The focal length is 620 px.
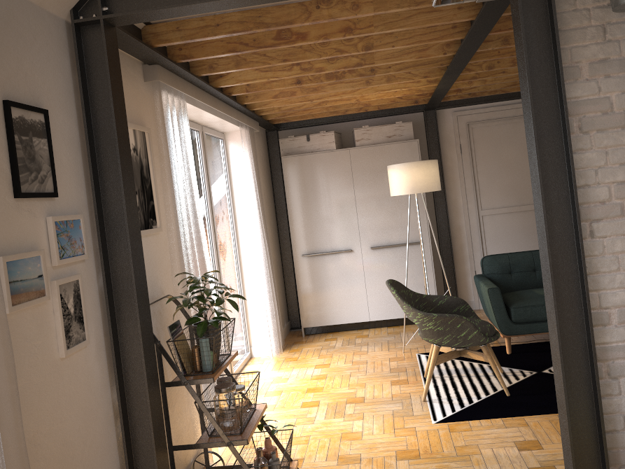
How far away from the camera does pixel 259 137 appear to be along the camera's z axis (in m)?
6.80

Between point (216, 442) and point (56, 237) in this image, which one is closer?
point (56, 237)

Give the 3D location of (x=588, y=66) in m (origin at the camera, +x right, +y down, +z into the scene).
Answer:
(1.11, -0.67, 2.45)

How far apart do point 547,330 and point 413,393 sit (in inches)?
54.9

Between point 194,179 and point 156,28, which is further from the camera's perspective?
point 194,179

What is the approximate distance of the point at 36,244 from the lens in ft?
7.27

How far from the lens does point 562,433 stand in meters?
2.57

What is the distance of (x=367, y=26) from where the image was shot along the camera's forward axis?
3.41m

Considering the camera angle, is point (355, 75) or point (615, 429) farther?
point (355, 75)

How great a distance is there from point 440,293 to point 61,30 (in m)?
5.59

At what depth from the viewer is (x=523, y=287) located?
5.71m

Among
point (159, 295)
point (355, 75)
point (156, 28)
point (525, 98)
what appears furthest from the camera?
point (355, 75)

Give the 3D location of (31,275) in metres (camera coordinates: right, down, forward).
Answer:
(-0.96, 0.14, 2.14)

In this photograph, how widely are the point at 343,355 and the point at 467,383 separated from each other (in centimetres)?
150

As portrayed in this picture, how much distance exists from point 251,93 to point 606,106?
11.0ft

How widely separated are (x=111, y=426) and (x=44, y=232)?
2.99ft

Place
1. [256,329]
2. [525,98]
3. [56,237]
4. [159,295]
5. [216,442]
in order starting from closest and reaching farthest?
1. [56,237]
2. [525,98]
3. [216,442]
4. [159,295]
5. [256,329]

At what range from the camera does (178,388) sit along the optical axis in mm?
3499

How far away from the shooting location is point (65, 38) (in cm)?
258

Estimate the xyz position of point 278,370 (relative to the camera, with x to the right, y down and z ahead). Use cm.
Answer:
(-31, 122, 566)

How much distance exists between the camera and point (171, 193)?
11.7ft

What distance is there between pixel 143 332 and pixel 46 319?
0.48 meters

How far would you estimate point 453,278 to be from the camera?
7.17 metres
